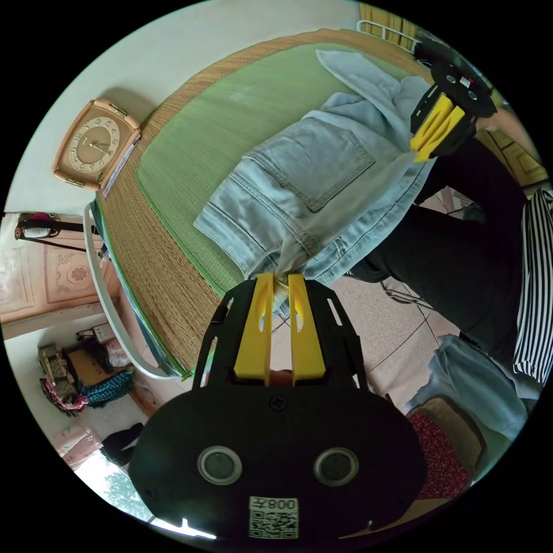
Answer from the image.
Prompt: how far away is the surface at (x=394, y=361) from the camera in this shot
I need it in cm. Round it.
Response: 99cm

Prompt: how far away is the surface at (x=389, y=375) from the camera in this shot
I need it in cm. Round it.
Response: 101cm

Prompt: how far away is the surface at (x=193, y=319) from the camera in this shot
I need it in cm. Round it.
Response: 41cm

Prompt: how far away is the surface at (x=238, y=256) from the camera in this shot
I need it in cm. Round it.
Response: 36cm

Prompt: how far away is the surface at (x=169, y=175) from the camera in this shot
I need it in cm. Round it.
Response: 40cm

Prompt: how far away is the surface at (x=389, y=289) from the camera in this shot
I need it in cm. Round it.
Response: 94cm

